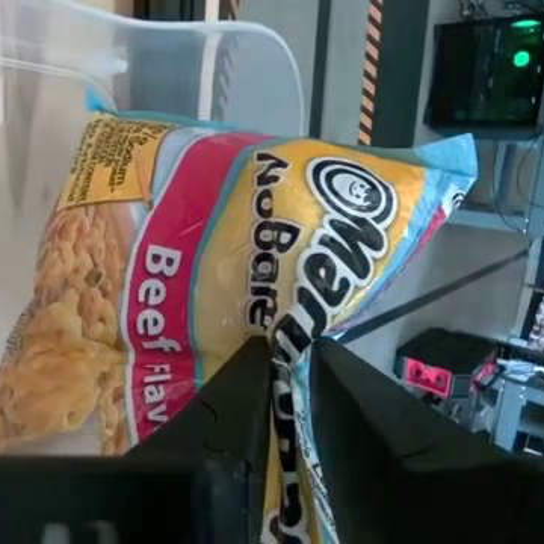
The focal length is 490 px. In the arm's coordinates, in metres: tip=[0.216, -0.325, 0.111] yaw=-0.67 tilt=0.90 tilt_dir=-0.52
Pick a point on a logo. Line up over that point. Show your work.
Logo: pixel (281, 328)
Spot straight below the gripper: (26, 278)
Error right in the image: about -0.003 m
Error up in the image: about 0.008 m (as if seen from straight overhead; perspective puts the point's pixel below the landing spot)
Image right, in the arm's axes = (cos(yaw), sin(yaw)) = (cos(-0.67), sin(-0.67)) = (0.784, -0.621)
Image up, in the arm's axes = (-sin(yaw), cos(yaw)) = (0.621, 0.784)
Move = error right * image right + error up * image up = -0.003 * (0.784, -0.621) + 0.008 * (0.621, 0.784) = (0.003, 0.008) m
New position = tip + move = (0.216, -0.325) + (0.003, 0.008) = (0.219, -0.317) m
Distance to move = sqrt(0.003^2 + 0.008^2) = 0.009 m
Lined up before the move (within 0.02 m)? 0.009 < 0.02, so yes
